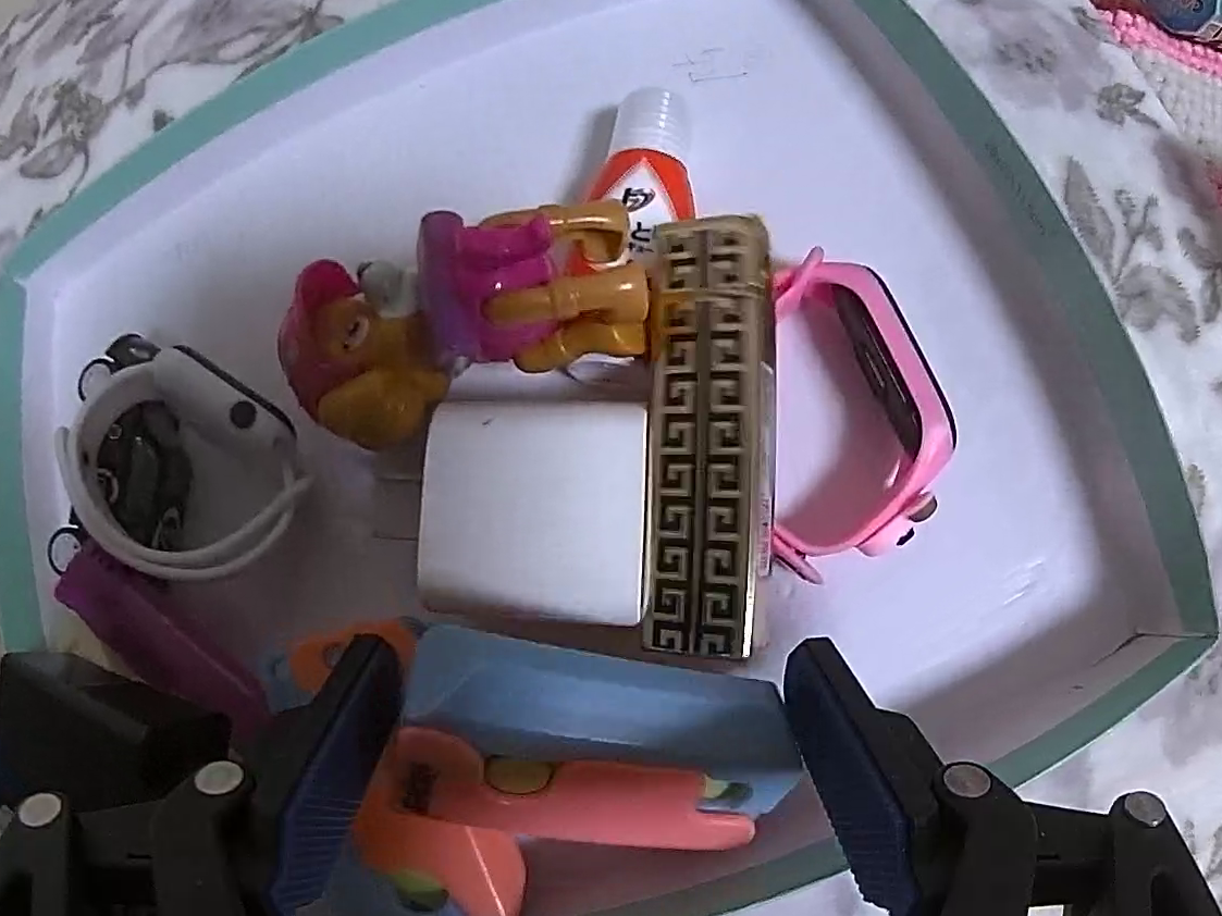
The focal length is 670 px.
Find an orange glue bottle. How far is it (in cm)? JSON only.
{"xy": [642, 173], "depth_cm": 13.8}
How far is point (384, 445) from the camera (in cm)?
13.1
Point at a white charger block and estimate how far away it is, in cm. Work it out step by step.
Position in the image: (533, 492)
Endpoints: (421, 507), (644, 514)
Span in the image = sqrt((644 - 421)^2 + (514 - 507)^2) = 223 px
Actual span: about 4.1 cm
Depth = focal length * actual span / span in the image = 670 * 4.1 / 223 = 12.3 cm
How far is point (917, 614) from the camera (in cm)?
13.5
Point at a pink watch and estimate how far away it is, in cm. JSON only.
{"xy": [878, 507], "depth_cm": 12.7}
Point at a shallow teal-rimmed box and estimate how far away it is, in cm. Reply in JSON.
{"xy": [1072, 281], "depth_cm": 12.1}
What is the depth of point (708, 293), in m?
0.12
